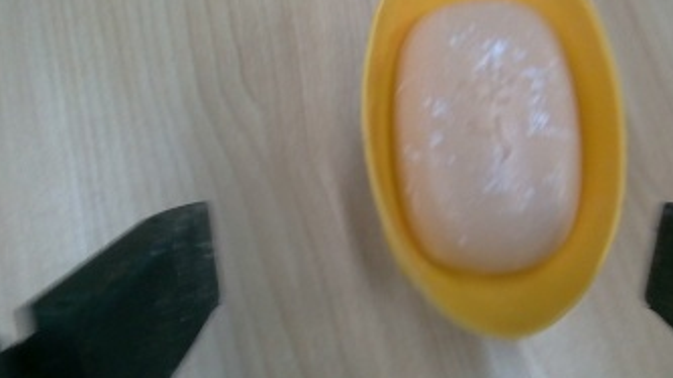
Prompt: If the pale oval soap bar were knocked straight sideways toward the closer of the photo's left and right edges, which edge would it head for, left or right?
Response: right

Prompt: When the pale oval soap bar is dragged toward the photo's centre, which side of it trails, right or left?
Response: right

